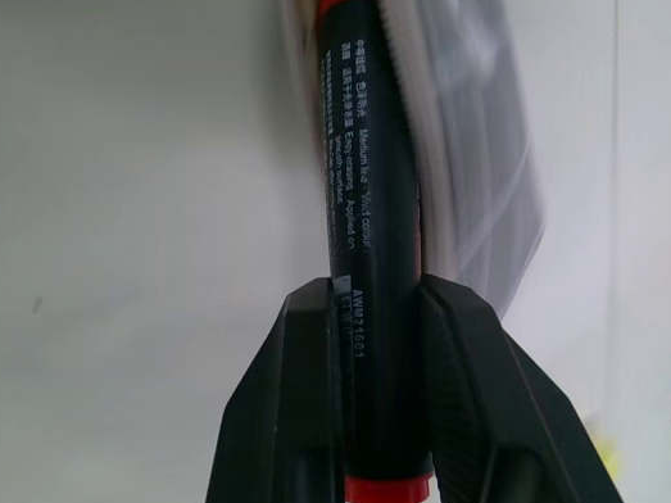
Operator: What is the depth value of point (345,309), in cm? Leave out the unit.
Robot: 8.8
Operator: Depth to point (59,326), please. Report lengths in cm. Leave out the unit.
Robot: 12.4
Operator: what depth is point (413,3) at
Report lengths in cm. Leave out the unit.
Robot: 8.7
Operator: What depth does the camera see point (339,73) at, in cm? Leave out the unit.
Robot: 8.9
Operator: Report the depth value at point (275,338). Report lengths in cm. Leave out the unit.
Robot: 7.7
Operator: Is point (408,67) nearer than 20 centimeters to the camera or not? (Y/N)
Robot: Y.
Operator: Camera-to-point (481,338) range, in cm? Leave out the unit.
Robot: 7.2
